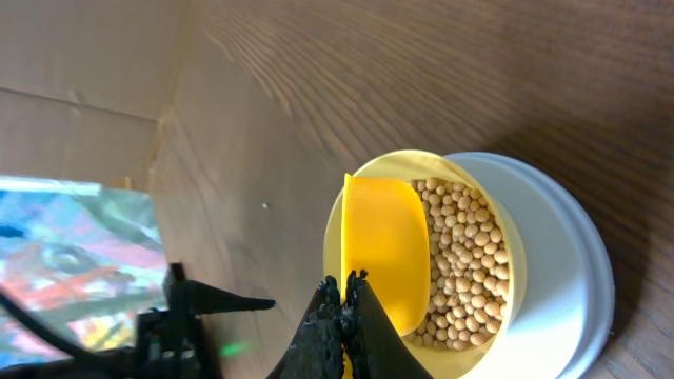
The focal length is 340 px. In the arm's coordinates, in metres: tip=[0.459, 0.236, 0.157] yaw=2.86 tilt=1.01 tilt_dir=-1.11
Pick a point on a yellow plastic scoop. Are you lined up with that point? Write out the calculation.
Yellow plastic scoop: at (384, 233)
Where the gripper would land if lowered vertically: (498, 295)
Gap right in the image ≈ 0.001 m
Gap up in the image ≈ 0.024 m
Image right, in the arm's axes = (cos(yaw), sin(yaw)) = (cos(2.86), sin(2.86)) = (-0.961, 0.278)
Image up, in the arm's axes = (-sin(yaw), cos(yaw)) = (-0.278, -0.961)
Move = gap right · image right + gap up · image up = 0.001 · (-0.961, 0.278) + 0.024 · (-0.278, -0.961) = (-0.008, -0.023) m
Goal = tip + move = (0.459, 0.236) + (-0.008, -0.023) = (0.451, 0.213) m
Distance to move = √((-0.008)² + (-0.023)²) = 0.024 m
Lined up (within 0.02 m)? 0.024 ≥ 0.02, so no
